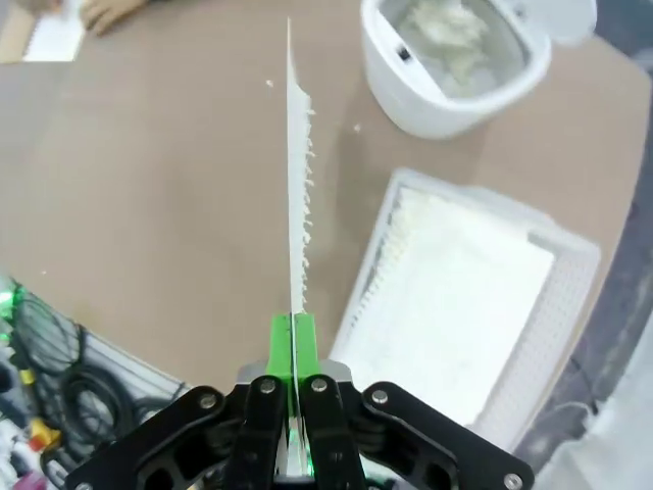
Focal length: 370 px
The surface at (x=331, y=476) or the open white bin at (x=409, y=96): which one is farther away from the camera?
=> the open white bin at (x=409, y=96)
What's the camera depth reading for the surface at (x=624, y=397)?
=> about 105.9cm
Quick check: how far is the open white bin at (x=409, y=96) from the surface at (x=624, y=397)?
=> about 155.0cm
